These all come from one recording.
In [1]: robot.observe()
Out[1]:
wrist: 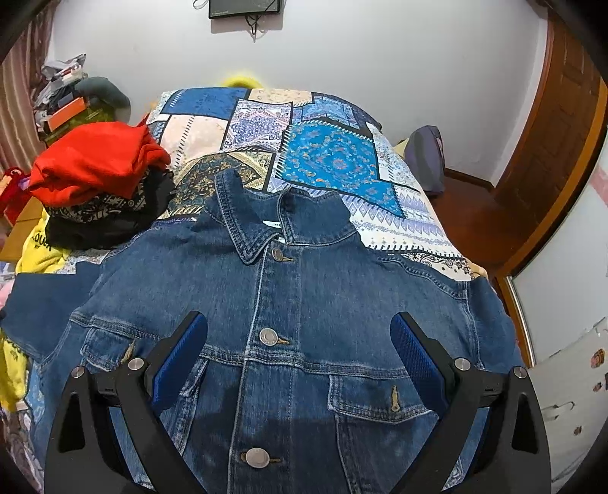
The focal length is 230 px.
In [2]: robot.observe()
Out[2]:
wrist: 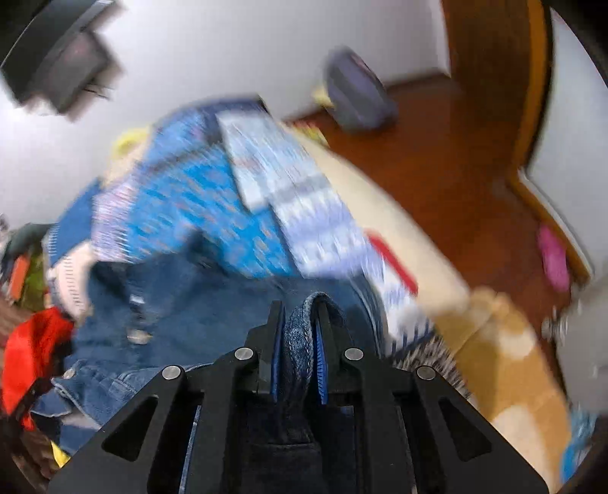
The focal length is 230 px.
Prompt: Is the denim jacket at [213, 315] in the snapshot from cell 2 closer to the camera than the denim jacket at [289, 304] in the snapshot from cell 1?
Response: Yes

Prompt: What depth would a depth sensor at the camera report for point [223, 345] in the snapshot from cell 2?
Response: Around 0.168 m

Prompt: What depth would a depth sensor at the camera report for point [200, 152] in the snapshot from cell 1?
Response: Around 0.499 m

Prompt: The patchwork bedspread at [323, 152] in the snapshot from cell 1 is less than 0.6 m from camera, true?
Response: Yes

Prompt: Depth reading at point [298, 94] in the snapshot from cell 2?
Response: Around 1.081 m

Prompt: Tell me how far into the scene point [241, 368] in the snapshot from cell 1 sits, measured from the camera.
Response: Around 0.161 m

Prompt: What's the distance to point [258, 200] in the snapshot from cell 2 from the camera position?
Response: Around 0.302 m

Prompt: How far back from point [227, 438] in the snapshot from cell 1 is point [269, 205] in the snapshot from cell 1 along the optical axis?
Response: Around 0.179 m

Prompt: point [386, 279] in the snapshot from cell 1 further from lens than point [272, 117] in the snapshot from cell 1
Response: No

